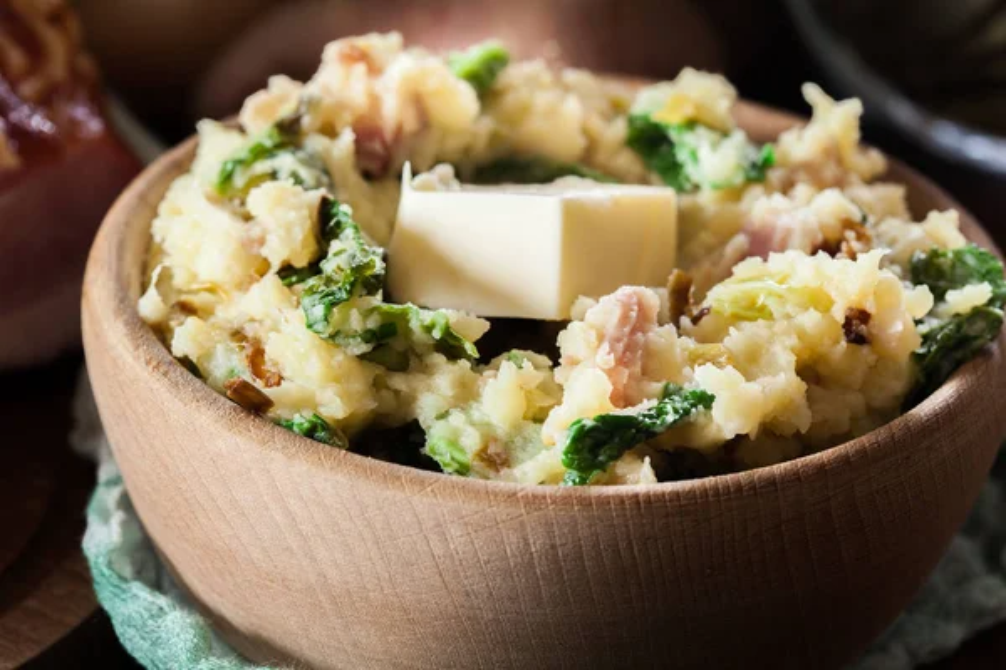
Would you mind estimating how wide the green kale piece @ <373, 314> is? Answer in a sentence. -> My estimate is 1.3 cm.
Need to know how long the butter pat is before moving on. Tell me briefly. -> 4.1 cm, roughly.
